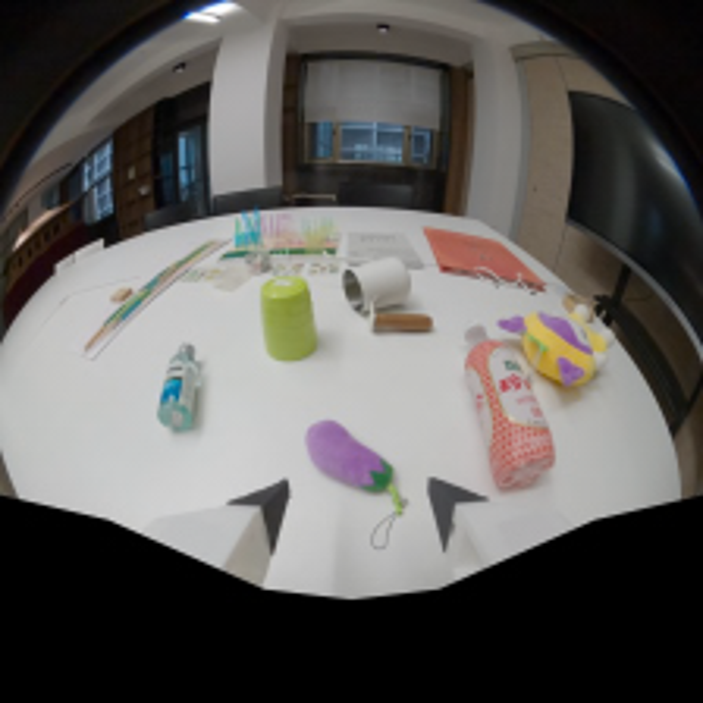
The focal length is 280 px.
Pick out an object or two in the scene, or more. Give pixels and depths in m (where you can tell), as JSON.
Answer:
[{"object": "white counter", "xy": [95, 472]}, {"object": "metal mug", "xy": [378, 284], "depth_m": 0.385}, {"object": "pink-and-white bottle", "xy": [509, 412], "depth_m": 0.208}, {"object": "small brown block", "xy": [403, 321], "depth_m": 0.381}, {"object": "eggplant", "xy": [349, 456], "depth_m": 0.211}, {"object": "lime-green cup", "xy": [287, 318], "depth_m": 0.309}]

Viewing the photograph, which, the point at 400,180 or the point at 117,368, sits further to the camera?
the point at 400,180

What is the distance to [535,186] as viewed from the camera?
5.905ft

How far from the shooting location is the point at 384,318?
0.380 meters

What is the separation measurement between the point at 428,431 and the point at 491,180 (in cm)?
294.2

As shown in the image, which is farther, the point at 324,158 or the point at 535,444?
the point at 324,158

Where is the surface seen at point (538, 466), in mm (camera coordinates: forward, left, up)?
(176, -157, -95)

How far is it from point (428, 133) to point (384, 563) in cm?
500.0

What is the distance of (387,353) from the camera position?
0.359m

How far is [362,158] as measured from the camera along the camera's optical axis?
358.5cm

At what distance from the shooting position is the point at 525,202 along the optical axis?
6.705ft

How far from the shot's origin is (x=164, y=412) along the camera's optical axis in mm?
229

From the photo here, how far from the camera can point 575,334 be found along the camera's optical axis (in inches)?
10.66

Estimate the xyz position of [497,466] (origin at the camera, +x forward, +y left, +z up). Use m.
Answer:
(0.199, -0.126, -0.098)

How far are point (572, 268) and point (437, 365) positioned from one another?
213.5 centimetres

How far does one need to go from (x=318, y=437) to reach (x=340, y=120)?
4749mm

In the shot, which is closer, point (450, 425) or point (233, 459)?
point (233, 459)

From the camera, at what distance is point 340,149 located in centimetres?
347.0
